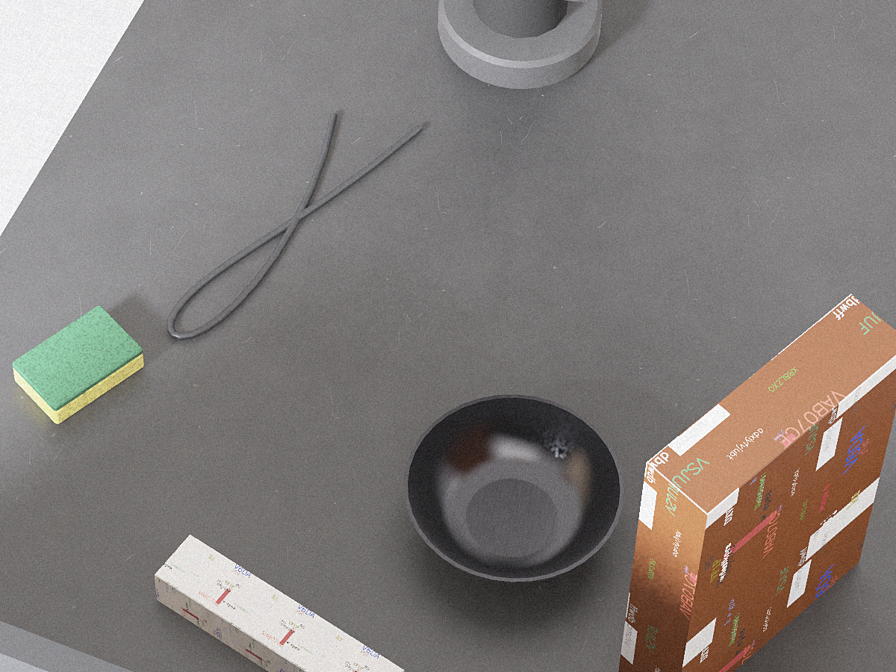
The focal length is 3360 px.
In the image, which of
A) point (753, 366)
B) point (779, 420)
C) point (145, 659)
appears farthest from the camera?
point (753, 366)

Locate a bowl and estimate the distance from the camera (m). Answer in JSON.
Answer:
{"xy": [514, 488], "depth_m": 2.541}

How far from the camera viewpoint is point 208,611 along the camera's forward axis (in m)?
2.44

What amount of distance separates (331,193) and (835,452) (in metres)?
0.56

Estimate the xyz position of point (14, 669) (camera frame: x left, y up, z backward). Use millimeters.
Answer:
(263, -202, -2036)

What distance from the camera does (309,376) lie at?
2599 mm

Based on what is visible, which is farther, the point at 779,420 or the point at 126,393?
the point at 126,393

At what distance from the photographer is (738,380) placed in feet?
8.55

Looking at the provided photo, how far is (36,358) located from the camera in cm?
257.3

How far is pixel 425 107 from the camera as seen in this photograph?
9.029 ft

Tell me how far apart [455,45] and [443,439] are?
0.39 meters

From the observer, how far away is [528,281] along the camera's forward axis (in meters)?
2.65

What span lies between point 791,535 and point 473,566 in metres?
0.26

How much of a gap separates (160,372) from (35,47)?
4.359ft

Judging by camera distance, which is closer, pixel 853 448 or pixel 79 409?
pixel 853 448

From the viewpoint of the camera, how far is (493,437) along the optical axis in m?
2.55

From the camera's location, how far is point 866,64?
109.77 inches

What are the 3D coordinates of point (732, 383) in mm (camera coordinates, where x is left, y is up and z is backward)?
(-220, -37, -2605)
